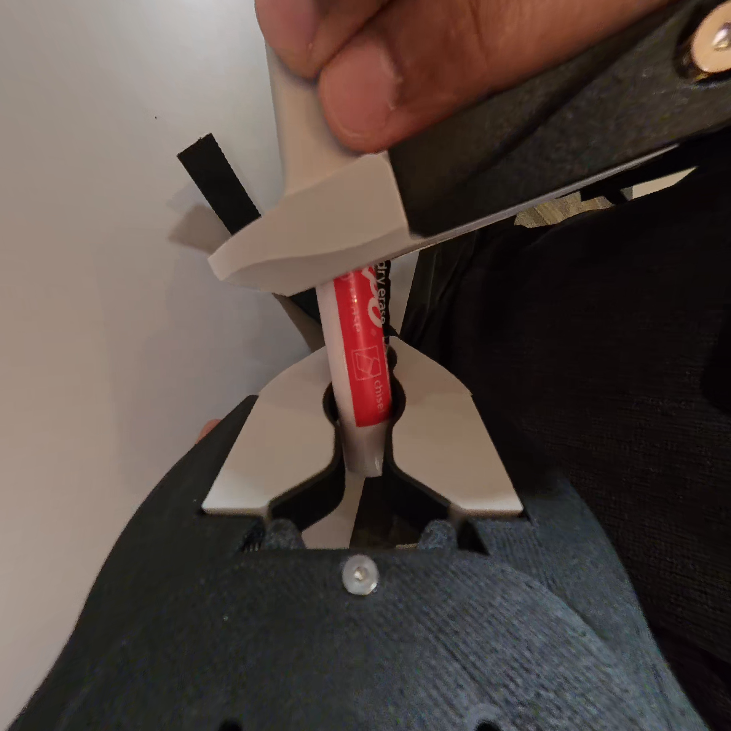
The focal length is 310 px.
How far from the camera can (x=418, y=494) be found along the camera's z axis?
0.068 meters

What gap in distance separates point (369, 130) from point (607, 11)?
0.103ft

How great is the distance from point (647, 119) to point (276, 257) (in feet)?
0.195

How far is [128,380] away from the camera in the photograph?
0.139m

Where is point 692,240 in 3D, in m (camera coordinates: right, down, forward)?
(0.220, -0.084, 0.206)

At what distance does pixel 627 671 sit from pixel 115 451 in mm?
176

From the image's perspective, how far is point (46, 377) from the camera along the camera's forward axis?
12.4cm

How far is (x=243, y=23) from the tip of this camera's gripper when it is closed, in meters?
0.182

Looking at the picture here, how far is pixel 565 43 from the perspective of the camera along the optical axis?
0.126ft

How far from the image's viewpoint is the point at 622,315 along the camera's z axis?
222mm

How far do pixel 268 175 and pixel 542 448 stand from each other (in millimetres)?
272

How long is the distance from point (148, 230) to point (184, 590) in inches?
6.01

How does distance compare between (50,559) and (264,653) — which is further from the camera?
(50,559)

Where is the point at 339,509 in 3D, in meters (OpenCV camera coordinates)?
(-0.017, 0.096, 0.204)

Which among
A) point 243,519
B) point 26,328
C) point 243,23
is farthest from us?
point 243,23

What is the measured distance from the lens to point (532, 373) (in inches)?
10.09

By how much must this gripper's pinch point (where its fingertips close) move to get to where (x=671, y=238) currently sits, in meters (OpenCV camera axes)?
(0.216, -0.080, 0.071)

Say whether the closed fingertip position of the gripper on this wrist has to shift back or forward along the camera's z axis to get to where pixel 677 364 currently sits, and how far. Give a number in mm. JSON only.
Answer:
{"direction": "forward", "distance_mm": 51}

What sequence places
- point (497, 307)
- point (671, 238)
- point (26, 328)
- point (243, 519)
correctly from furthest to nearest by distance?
point (497, 307) → point (671, 238) → point (26, 328) → point (243, 519)

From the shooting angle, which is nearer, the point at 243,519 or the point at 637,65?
the point at 637,65

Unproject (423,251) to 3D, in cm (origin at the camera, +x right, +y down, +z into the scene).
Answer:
(6.3, -12.3, 33.3)

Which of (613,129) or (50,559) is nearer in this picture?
(613,129)

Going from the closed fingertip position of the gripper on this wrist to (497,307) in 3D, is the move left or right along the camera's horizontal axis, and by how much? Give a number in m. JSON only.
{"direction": "right", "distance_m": 0.129}

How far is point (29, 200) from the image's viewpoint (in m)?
0.120

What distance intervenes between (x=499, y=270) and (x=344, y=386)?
0.952 feet

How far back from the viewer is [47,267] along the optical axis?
12.3 centimetres

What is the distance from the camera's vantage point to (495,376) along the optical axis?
276 mm
